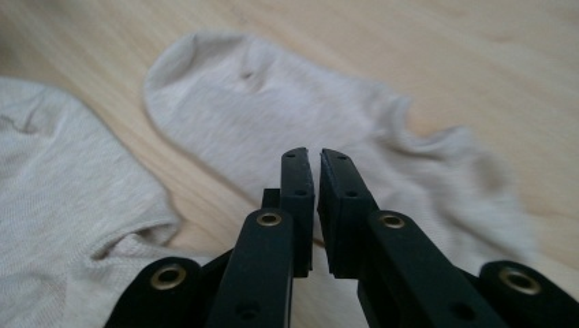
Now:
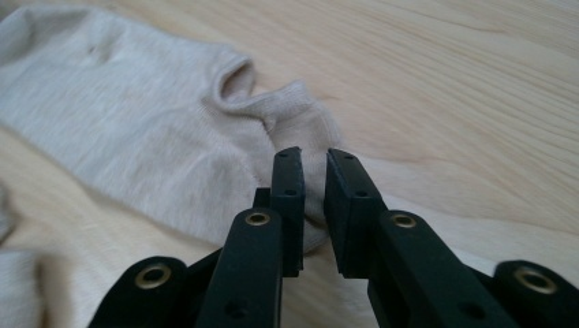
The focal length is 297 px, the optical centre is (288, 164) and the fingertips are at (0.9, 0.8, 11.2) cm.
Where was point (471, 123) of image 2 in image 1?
out of view
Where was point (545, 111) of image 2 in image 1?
out of view
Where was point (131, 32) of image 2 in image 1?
[282, 60]
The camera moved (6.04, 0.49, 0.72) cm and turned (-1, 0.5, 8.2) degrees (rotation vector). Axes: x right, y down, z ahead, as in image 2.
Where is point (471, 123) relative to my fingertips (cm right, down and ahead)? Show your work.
Match in image 1: out of view, so can't triangulate
Depth ~ 13.2 cm
Right of the camera = (x - centre x) * depth / focal length = (471 - 288) * 13.2 / 297 = 8.1 cm
Down from the camera = (y - centre y) * depth / focal length = (123 - 164) * 13.2 / 297 = -1.8 cm
Offset = (right, down, depth) - fingertips = (8.1, -1.8, 13.2) - (0.9, 0.8, 11.2) = (7.2, -2.6, 2.0) cm
If I closed now, would that point be between the fingertips? no
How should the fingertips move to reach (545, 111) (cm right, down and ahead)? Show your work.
Match in image 1: out of view, so can't triangulate
Depth ~ 13.5 cm
Right of the camera = (x - centre x) * depth / focal length = (545 - 288) * 13.5 / 297 = 11.7 cm
Down from the camera = (y - centre y) * depth / focal length = (111 - 164) * 13.5 / 297 = -2.4 cm
Offset = (right, down, depth) - fingertips = (11.7, -2.4, 13.5) - (0.9, 0.8, 11.2) = (10.8, -3.2, 2.3) cm
If I closed now, would that point be between the fingertips? no
